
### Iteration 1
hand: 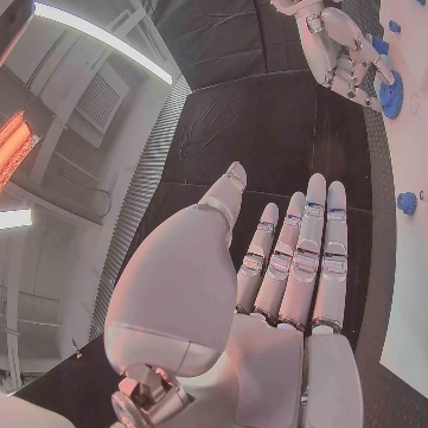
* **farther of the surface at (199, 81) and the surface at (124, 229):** the surface at (124, 229)
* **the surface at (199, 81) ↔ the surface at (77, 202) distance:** 1.62 metres
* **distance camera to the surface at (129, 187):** 1.59 metres
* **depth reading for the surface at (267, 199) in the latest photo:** 0.72 metres
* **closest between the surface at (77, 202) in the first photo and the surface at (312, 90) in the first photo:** the surface at (312, 90) in the first photo

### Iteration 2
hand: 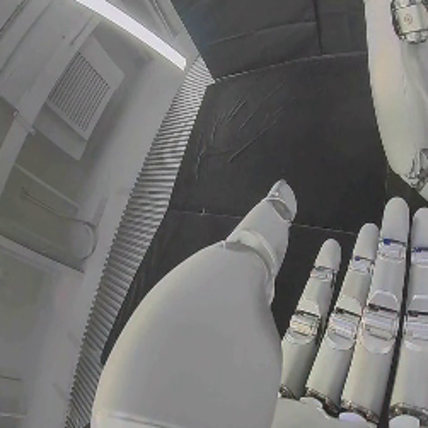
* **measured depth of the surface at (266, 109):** 1.07 metres
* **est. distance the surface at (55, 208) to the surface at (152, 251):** 1.10 metres
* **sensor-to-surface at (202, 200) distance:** 1.11 metres

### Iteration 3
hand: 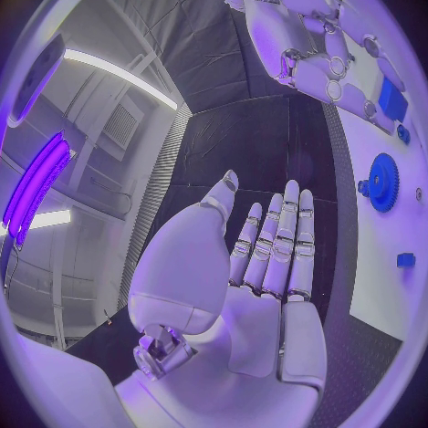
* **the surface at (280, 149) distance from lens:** 0.69 metres
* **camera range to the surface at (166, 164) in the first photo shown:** 1.22 metres
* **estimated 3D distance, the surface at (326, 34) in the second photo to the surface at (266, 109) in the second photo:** 0.45 metres
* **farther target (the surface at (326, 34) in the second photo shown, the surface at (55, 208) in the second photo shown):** the surface at (55, 208) in the second photo shown
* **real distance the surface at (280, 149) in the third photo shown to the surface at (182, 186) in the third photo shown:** 0.81 metres
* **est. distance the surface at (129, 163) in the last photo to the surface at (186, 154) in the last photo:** 1.17 metres
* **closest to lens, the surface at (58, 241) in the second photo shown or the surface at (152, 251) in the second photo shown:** the surface at (152, 251) in the second photo shown
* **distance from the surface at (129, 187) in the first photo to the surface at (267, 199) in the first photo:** 1.46 metres
